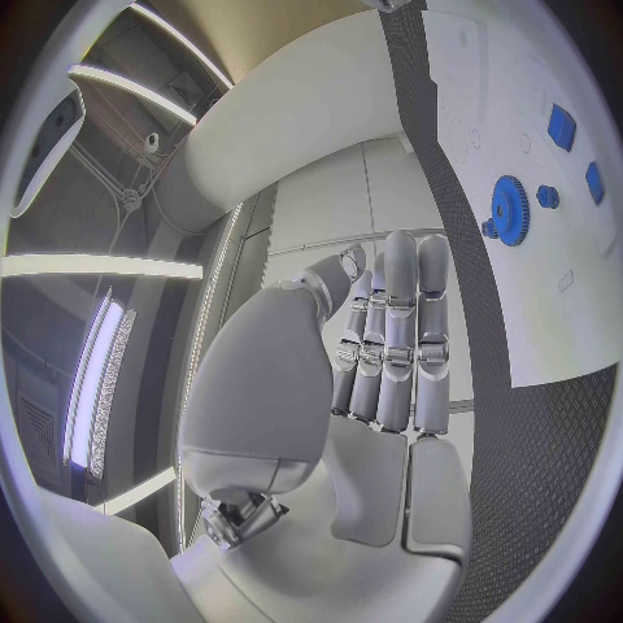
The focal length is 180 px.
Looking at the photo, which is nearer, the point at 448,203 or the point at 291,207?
the point at 448,203

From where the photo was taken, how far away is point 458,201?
23.0 cm

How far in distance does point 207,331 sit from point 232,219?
0.838 m

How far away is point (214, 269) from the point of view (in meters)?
1.313

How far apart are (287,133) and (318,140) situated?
193 mm

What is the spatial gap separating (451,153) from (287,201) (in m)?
1.454

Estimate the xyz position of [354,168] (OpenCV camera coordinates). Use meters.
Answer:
(0.319, -0.927, 1.216)

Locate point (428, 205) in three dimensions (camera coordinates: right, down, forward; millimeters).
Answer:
(720, -544, 907)

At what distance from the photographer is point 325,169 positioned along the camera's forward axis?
1.352 meters

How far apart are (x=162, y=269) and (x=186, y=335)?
1.436 feet

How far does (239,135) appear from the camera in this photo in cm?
86.5

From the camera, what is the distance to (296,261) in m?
1.236

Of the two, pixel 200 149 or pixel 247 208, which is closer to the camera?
pixel 200 149

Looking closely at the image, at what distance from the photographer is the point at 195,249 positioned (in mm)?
1568

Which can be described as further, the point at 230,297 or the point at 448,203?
the point at 230,297

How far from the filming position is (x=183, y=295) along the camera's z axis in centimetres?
136.6

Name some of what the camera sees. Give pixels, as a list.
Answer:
- gear [509, 209]

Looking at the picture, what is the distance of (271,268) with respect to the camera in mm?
1329
